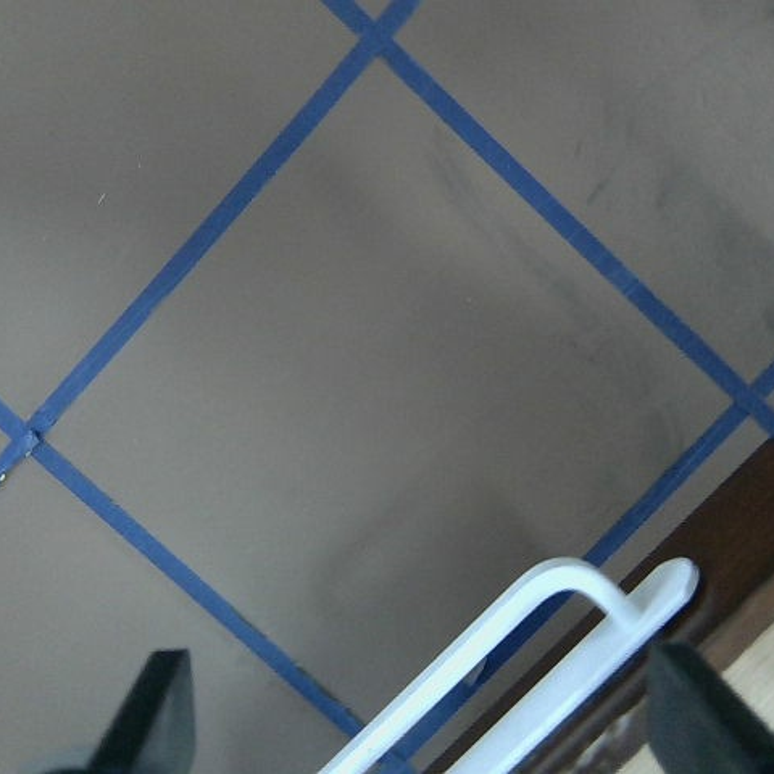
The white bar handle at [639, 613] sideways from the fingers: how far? 7.3cm to the right
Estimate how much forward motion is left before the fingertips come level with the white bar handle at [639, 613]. 6.5cm
